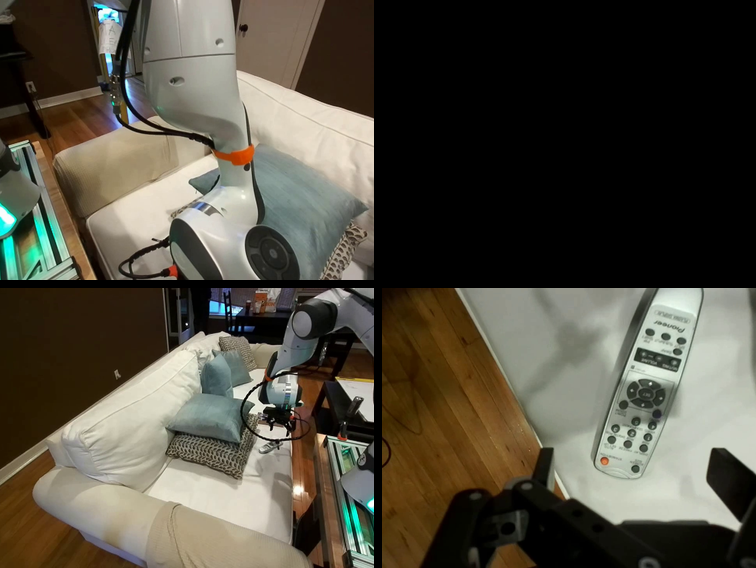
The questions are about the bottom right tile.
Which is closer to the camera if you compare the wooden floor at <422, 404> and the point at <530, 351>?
The point at <530, 351>.

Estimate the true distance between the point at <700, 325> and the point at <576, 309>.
10.1 cm.

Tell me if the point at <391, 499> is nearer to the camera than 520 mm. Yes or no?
No.

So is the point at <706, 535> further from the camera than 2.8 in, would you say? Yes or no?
Yes.

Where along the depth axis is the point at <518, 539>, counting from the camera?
11.6 cm.

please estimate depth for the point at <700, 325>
22.7 cm.

